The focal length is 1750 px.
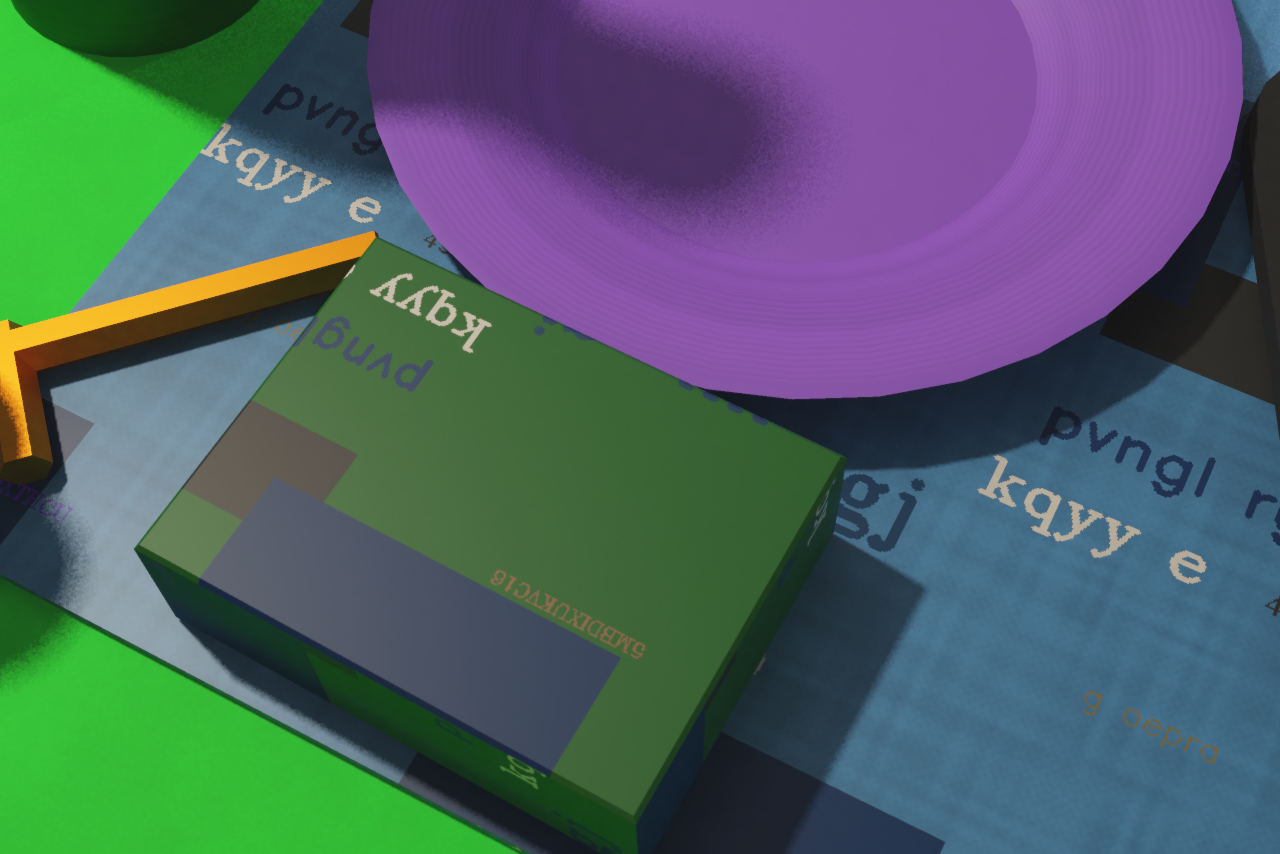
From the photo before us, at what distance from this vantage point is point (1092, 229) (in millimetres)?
314

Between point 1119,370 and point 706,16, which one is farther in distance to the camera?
point 706,16

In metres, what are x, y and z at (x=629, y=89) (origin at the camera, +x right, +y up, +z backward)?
(-0.002, 0.066, -0.343)

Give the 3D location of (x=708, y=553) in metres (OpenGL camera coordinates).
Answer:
(0.010, -0.019, -0.267)

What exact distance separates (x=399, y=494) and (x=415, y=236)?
0.075 metres

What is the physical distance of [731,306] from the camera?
30.9 centimetres

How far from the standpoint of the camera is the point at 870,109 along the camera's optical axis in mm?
339

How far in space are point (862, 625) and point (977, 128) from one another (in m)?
0.105

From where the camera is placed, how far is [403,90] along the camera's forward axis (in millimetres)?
330

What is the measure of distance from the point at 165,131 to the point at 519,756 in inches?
6.41

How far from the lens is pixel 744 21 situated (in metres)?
0.351

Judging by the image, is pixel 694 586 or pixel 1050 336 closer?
pixel 694 586

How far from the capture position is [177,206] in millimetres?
336

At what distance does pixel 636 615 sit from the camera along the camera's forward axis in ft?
0.860

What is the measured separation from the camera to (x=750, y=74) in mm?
344

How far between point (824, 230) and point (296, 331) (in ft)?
0.326

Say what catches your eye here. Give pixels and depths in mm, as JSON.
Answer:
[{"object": "hex key", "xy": [143, 328], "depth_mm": 315}]

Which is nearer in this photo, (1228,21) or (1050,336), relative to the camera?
(1050,336)
